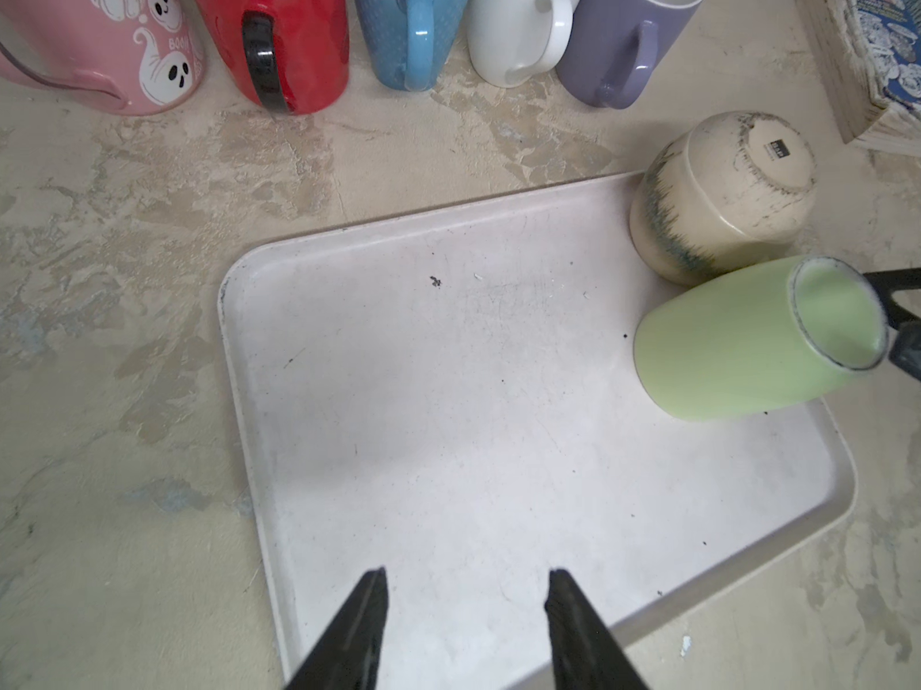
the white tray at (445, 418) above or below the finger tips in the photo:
Above.
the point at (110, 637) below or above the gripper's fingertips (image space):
Below.
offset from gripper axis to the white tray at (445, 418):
Left by 1.1 cm / down by 6.3 cm.
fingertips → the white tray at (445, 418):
14.4 cm.
